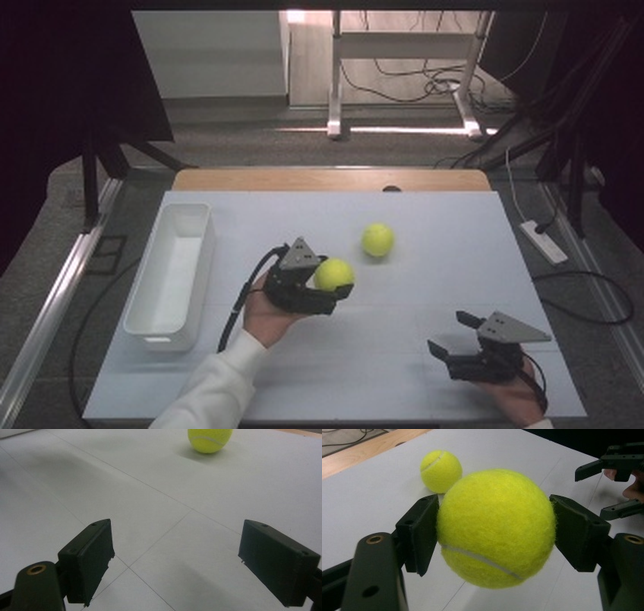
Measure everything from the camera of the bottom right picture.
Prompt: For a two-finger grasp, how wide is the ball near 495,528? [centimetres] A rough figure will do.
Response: roughly 7 centimetres

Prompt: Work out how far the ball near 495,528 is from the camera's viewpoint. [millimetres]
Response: Somewhere near 80 millimetres.

